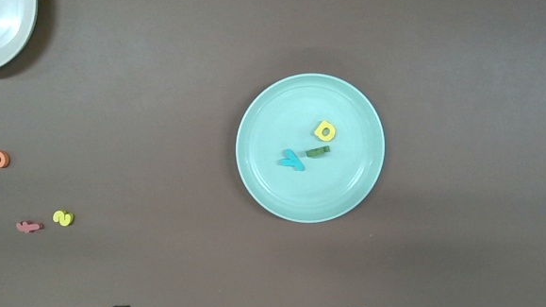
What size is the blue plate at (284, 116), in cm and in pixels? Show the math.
Physical size ~ 20.0 cm
Edges: (310, 74), (310, 222)
Size in the image = 222 - 74 = 148 px
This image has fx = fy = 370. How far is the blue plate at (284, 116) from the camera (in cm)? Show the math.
Depth = focal length * physical size / size in the image = 370 * 20.0 / 148 = 50.0 cm
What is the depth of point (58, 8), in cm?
47.9
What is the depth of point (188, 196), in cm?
52.5
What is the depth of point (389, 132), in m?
0.506
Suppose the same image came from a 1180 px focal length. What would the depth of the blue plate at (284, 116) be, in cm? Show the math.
Depth = focal length * physical size / size in the image = 1180 * 20.0 / 148 = 159.5 cm
